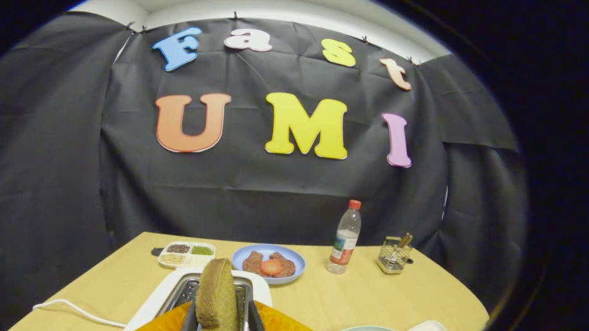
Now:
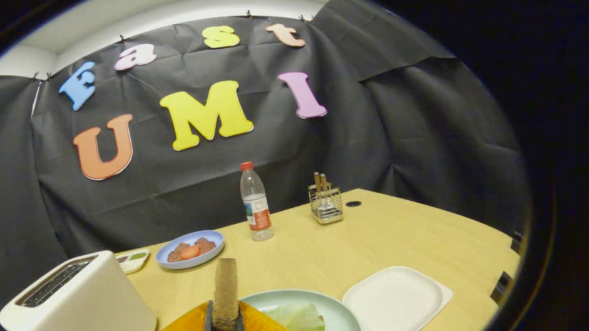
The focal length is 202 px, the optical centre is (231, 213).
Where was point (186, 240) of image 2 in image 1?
[258, 249]
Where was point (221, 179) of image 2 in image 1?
[299, 196]
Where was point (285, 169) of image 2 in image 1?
hidden
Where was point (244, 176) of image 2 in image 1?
[349, 213]
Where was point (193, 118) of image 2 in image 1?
[295, 126]
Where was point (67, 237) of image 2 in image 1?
[111, 197]
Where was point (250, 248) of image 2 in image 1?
[325, 278]
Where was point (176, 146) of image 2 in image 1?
[268, 147]
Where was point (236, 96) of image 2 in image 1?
[341, 120]
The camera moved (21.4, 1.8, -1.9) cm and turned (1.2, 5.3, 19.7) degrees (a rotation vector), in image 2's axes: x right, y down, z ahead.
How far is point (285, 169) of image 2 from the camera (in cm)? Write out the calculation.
In image 1: hidden, so can't triangulate
Estimated depth ≈ 85.8 cm
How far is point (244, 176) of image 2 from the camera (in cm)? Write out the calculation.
In image 1: (349, 213)
Lens distortion: too large to triangulate
Estimated depth ≈ 52.0 cm
